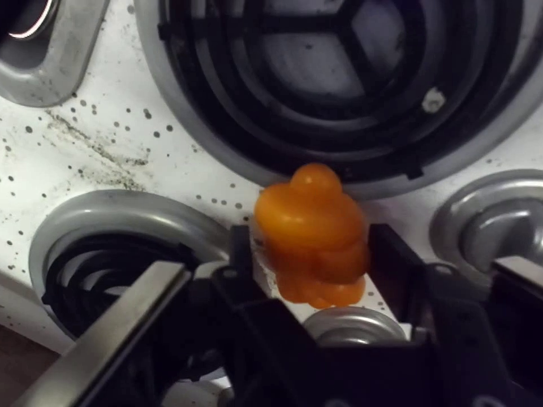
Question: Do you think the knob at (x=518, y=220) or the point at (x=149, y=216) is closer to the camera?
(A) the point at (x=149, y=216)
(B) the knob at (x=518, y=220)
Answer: (B)

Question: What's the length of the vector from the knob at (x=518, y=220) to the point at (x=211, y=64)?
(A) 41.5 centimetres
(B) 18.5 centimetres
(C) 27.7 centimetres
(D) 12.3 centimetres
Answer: (D)

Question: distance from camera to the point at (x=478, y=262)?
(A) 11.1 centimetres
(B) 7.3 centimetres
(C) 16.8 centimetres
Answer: (C)

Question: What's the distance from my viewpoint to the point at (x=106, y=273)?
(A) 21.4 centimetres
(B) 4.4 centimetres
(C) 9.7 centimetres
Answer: (A)

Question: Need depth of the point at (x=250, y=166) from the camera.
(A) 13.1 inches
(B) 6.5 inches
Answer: (B)

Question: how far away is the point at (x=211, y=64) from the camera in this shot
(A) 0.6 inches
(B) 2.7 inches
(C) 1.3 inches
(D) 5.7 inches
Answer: (D)

